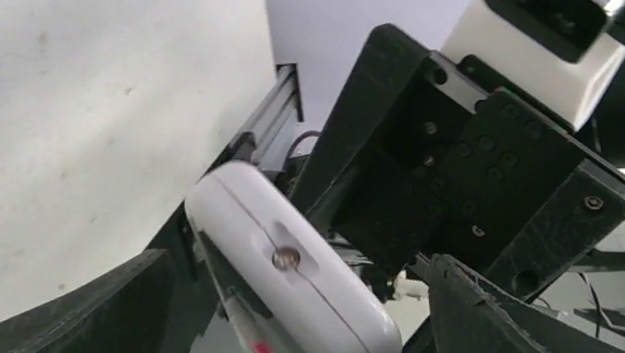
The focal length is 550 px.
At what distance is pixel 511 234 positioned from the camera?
0.686 ft

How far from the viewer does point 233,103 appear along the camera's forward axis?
608mm

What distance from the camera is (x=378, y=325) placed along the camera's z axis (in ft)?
0.327

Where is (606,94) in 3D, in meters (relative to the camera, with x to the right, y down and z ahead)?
(0.131, -0.037, 0.243)

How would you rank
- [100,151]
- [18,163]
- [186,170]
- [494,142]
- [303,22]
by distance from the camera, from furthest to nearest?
[303,22]
[186,170]
[100,151]
[18,163]
[494,142]

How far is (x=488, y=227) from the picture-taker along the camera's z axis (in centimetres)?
21.3

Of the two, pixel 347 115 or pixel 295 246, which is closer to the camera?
pixel 295 246

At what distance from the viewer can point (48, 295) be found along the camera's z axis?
1.084ft

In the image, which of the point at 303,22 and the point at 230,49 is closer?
the point at 230,49

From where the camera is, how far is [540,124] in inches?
7.54

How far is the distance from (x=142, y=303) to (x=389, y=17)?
2.250 feet

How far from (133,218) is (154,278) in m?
0.301

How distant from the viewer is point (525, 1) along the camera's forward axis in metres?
0.186

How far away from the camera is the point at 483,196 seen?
210mm

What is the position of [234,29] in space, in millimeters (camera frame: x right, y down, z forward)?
(-84, -159, 604)

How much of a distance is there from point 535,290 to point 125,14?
345 mm

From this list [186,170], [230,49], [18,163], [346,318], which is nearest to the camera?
[346,318]

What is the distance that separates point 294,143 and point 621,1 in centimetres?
68.2

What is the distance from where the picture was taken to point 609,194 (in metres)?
0.175

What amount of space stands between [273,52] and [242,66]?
0.656 feet

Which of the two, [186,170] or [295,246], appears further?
[186,170]

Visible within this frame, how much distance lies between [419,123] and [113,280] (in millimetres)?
146

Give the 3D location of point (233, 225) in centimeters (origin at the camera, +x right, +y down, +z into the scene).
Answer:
(-1.5, 1.0, 10.6)
